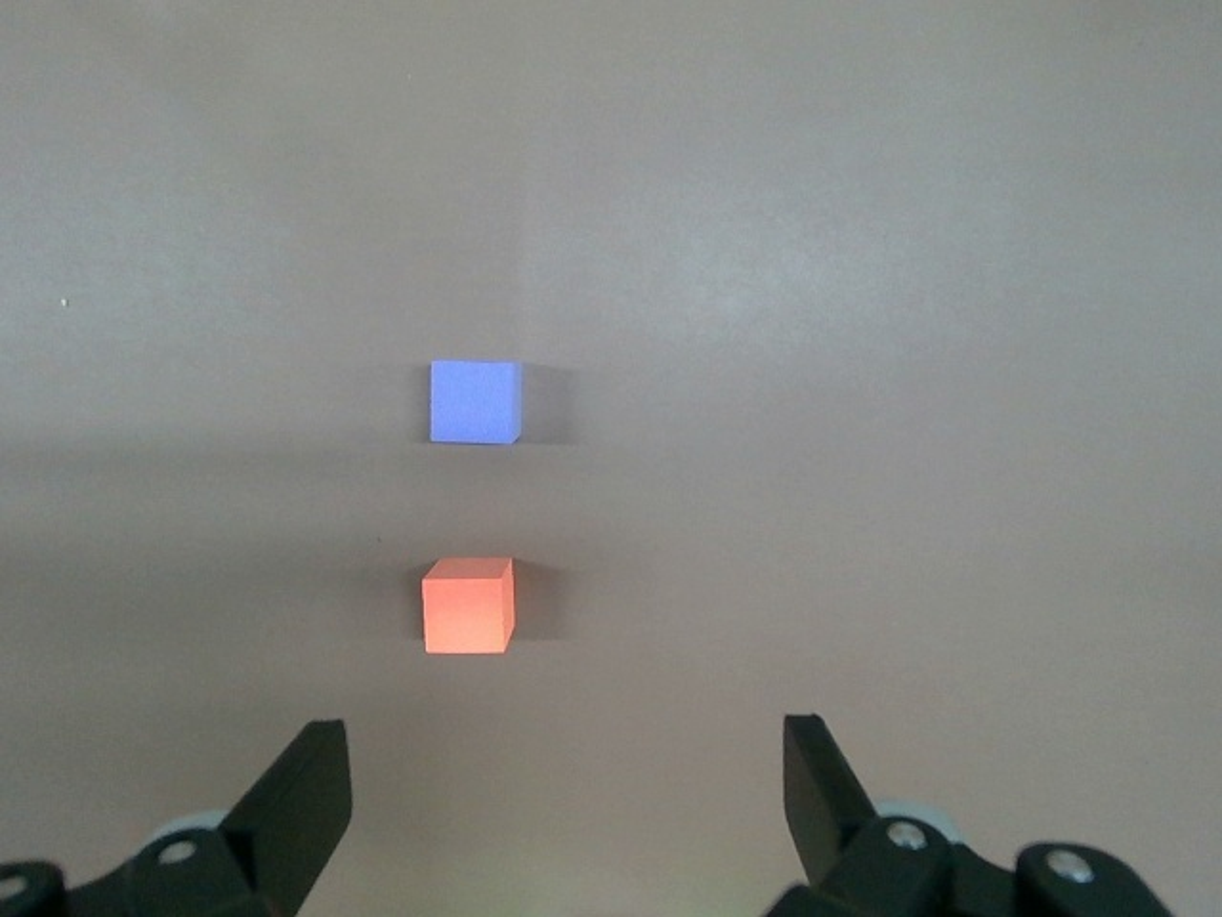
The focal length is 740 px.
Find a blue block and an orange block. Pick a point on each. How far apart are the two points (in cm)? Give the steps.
Blue block: pixel (478, 396), depth ~ 54.3 cm
Orange block: pixel (468, 591), depth ~ 56.9 cm
Difference in the image plane ~ 14.8 cm
Depth difference = 56.9 - 54.3 = 2.6 cm
Distance = sqrt(difference in the image plane**2 + depth difference**2) = sqrt(14.8**2 + 2.6**2) = 15.0 cm
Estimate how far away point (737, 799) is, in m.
0.661
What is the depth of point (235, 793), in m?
0.664
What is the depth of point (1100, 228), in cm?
57.9
